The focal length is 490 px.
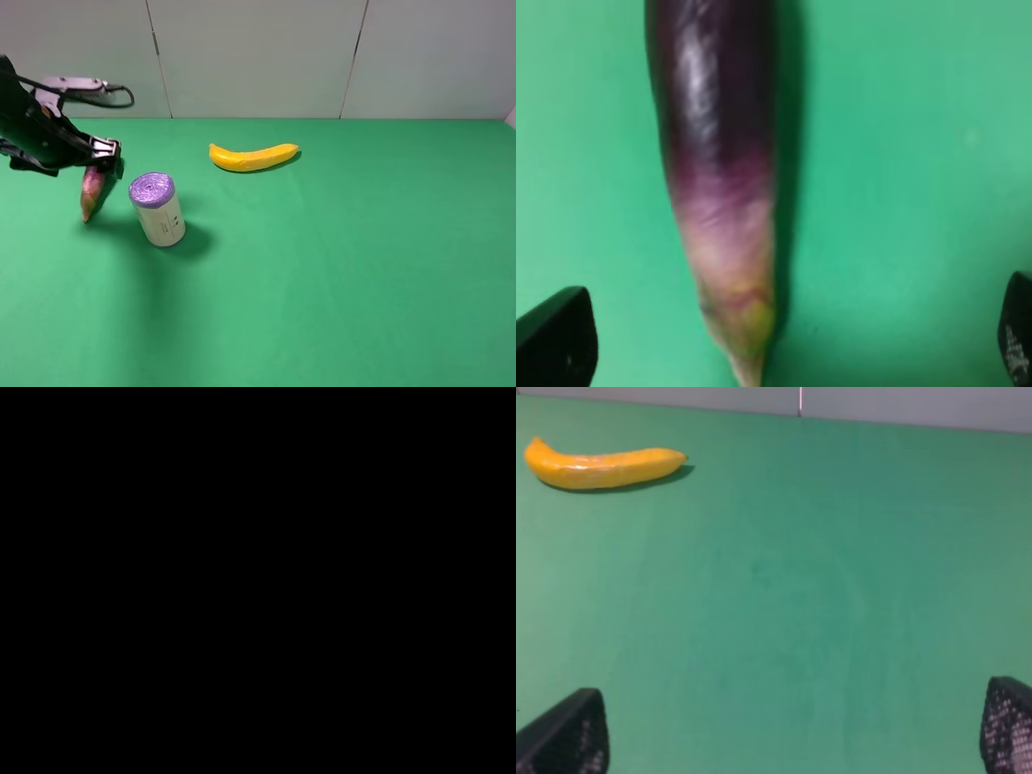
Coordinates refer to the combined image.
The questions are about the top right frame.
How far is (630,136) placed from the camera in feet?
0.625

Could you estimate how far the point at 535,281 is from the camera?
0.193 m

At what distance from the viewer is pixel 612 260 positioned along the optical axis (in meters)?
0.192

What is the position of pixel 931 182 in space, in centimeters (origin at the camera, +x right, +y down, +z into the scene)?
(5.9, -0.5, 19.0)

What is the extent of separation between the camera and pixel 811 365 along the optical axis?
192 millimetres

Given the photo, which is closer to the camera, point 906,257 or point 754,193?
point 754,193

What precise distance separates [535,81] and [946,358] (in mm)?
192

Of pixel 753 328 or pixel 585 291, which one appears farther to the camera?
pixel 753 328

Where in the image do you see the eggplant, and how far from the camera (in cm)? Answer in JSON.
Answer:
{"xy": [722, 178], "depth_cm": 15.4}

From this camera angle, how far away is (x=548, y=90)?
0.190 m

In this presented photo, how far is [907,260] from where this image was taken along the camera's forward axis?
19.1 centimetres

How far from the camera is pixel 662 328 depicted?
193mm

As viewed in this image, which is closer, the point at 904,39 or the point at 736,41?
the point at 736,41

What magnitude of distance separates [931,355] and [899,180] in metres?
0.069

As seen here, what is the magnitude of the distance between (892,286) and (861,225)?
2.7 cm

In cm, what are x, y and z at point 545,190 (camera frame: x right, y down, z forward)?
(-9.1, -0.2, 19.2)

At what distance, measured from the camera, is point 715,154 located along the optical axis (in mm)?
151

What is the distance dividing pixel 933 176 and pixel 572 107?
0.142 meters
